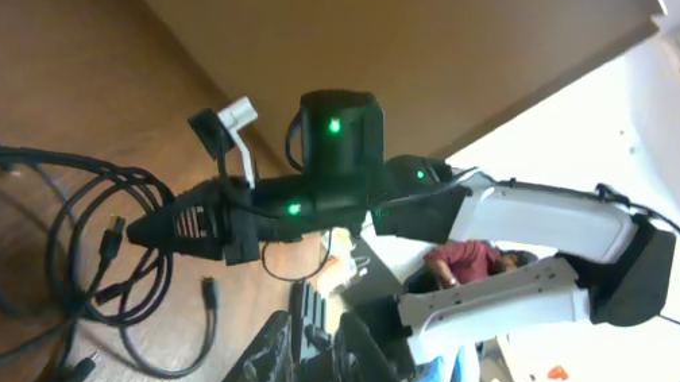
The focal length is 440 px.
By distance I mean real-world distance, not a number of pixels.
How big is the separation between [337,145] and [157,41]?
23.15 inches

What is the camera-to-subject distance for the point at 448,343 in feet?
1.65

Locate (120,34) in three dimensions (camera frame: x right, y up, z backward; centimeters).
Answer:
(-35.3, 25.2, -68.1)

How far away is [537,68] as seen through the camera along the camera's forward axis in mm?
912

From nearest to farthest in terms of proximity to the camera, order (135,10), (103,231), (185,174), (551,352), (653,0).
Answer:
(103,231), (185,174), (135,10), (653,0), (551,352)

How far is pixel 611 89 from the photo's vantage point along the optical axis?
3167 millimetres

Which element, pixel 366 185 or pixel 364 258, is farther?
pixel 364 258

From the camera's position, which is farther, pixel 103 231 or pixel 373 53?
pixel 373 53

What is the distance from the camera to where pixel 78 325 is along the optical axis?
0.35m

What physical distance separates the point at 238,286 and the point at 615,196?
45.5 centimetres

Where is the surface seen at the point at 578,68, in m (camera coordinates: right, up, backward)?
(0.495, 0.256, -0.918)

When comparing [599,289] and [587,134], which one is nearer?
[599,289]

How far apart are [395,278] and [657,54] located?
2.41 meters

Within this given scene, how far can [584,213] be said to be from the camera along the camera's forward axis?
43.2 cm

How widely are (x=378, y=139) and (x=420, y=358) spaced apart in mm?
271

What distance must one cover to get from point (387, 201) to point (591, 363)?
10.936 ft

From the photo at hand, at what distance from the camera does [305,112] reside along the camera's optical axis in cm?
36.2

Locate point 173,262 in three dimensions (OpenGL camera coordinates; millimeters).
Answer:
(-182, -78, -472)

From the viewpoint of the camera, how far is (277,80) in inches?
36.67

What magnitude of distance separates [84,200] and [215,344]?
0.21 meters

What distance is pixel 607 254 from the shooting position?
448 millimetres

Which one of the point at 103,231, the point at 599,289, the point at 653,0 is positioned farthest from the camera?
the point at 653,0

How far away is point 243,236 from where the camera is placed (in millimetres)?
357
